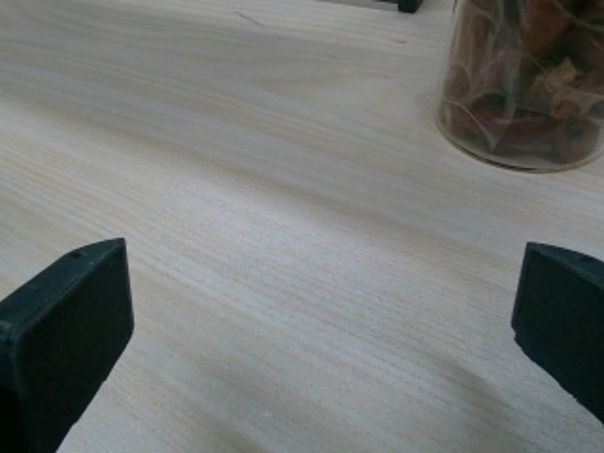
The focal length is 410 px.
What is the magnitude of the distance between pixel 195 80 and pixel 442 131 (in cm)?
12.4

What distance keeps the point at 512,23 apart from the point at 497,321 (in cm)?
8.7

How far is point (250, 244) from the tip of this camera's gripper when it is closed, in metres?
0.04

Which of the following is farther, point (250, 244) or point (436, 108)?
point (436, 108)

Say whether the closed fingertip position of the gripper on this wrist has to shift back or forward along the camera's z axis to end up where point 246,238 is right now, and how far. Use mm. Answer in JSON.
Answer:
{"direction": "forward", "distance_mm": 31}

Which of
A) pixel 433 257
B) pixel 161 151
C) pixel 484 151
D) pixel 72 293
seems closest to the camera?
pixel 72 293

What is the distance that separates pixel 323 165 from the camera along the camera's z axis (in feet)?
0.54

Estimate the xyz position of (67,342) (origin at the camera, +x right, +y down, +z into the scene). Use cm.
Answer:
(-3.7, 1.8, 6.2)

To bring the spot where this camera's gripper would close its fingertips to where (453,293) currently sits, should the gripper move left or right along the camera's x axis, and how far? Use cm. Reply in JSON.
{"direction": "right", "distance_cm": 4.2}

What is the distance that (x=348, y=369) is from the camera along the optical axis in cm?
11.4

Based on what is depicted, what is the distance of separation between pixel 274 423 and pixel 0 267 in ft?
0.38

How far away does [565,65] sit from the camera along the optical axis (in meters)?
0.12

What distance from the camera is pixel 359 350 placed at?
0.12m

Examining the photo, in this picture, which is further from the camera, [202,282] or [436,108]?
[436,108]

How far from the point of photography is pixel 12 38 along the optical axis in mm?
258

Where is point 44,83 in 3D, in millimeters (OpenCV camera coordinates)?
(-143, -79, 220)

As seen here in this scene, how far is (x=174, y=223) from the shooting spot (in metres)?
0.15

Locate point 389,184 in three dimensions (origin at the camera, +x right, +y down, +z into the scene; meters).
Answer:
(0.032, -0.016, 0.154)

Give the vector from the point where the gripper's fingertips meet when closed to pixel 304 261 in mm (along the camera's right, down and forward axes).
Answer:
(-3, 5, 24)

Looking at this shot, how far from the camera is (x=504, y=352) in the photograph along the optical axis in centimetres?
11.4

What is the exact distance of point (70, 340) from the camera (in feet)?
0.21

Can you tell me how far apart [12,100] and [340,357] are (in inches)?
8.62

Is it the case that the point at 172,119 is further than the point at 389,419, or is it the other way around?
the point at 172,119

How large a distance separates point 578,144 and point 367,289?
9.0 centimetres

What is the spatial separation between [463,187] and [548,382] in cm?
6.9

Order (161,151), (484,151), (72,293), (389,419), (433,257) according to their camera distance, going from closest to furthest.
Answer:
1. (72,293)
2. (389,419)
3. (433,257)
4. (484,151)
5. (161,151)

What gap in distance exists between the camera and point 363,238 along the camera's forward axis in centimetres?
14.0
